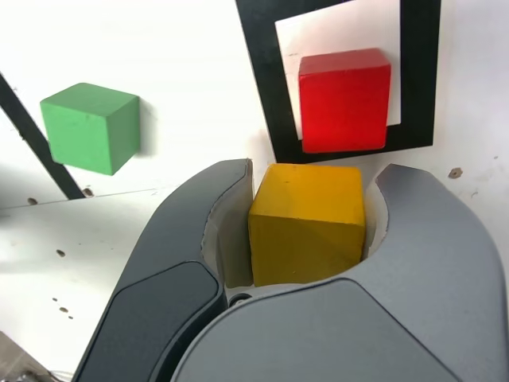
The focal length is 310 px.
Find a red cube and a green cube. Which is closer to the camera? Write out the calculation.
Red cube: pixel (343, 87), depth ≈ 13.9 cm
Green cube: pixel (91, 119), depth ≈ 17.2 cm
Comparison: 13.9 < 17.2
Closer: red cube
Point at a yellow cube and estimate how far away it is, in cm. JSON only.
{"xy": [312, 230], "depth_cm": 10.5}
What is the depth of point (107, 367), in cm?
5.7
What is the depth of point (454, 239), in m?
0.069
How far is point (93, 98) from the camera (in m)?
0.187
